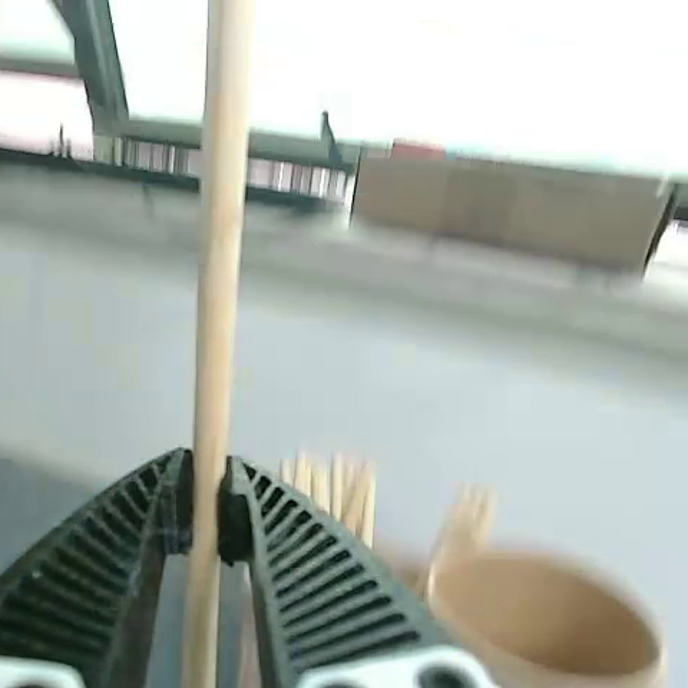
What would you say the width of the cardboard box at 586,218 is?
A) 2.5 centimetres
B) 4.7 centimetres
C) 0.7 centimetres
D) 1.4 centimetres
B
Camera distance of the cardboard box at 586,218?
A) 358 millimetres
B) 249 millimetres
A
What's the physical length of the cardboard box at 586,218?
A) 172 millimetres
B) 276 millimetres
A
